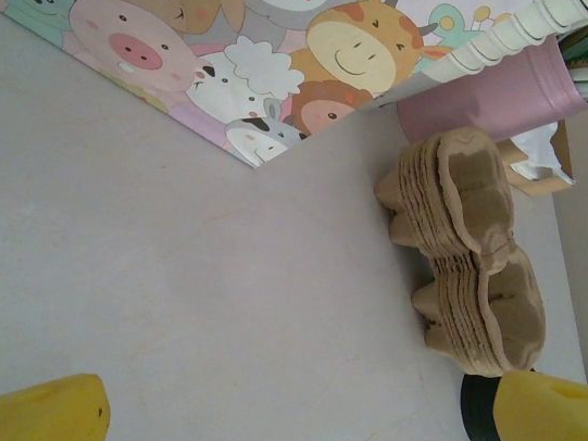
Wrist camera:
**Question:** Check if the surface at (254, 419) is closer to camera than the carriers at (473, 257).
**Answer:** yes

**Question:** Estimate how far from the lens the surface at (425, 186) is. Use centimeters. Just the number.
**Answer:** 33.8

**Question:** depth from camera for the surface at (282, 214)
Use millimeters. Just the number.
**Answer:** 325

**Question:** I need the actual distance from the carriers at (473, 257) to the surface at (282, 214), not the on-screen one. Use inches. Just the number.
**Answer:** 6.4

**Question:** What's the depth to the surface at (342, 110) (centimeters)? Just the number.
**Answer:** 24.6

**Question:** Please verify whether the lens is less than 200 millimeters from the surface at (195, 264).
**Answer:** no

